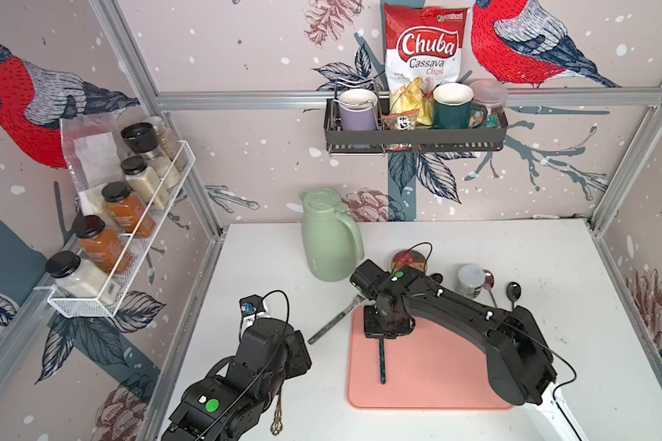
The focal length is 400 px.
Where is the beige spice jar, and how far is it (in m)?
(142, 179), 0.771 m
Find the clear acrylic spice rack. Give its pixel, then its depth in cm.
(99, 294), 63.2 cm
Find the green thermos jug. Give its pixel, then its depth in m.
(331, 235), 0.967 m
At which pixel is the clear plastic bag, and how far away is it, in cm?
(95, 148), 71.5 cm
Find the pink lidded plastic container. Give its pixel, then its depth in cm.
(493, 94), 86.1 cm
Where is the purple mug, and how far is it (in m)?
(357, 106), 0.805 m
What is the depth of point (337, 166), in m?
1.134
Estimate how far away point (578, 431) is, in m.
0.633
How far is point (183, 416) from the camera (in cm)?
47.3
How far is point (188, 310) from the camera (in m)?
1.103
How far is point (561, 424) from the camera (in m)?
0.623
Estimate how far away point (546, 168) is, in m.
1.173
